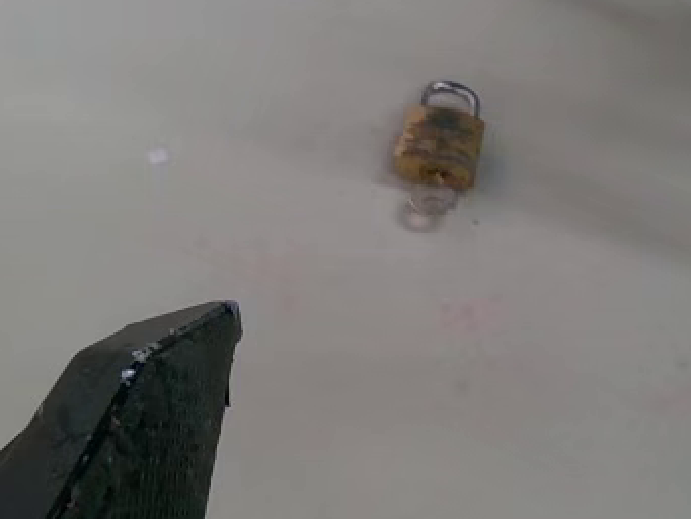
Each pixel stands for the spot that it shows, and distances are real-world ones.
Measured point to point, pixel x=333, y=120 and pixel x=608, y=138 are 80 millimetres apart.
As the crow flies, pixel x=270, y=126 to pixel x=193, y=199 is 34 millimetres.
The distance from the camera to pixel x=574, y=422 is 166 millimetres.
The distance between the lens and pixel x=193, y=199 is 208 millimetres.
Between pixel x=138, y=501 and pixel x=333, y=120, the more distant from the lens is pixel x=333, y=120.
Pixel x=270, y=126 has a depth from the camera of 227 millimetres.
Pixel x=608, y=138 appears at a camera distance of 228 millimetres.
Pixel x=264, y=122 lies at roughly 228 millimetres from the camera.
